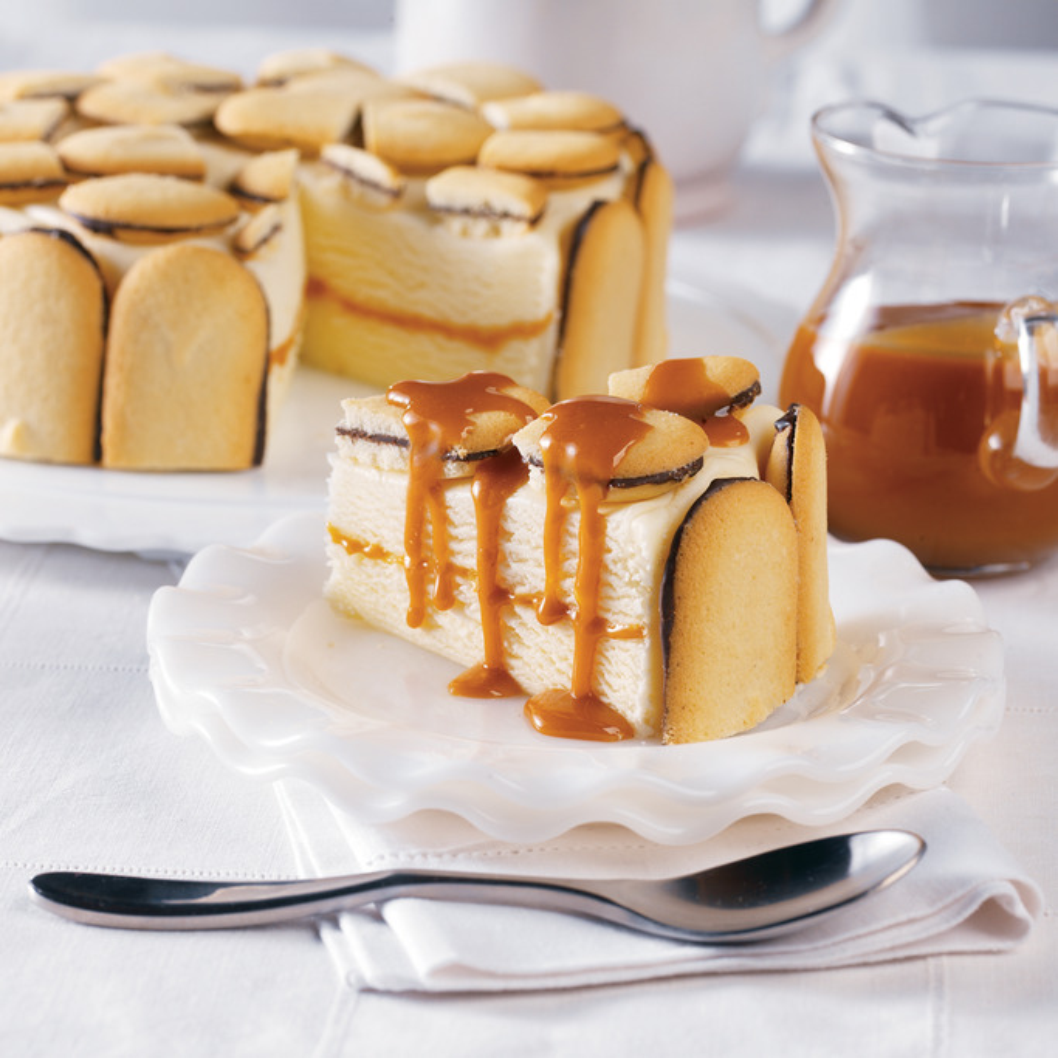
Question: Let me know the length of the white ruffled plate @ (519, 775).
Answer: 18.7 cm

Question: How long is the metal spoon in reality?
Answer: 17.5 cm

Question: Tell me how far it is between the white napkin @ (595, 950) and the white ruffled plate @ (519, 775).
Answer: 4.5 cm

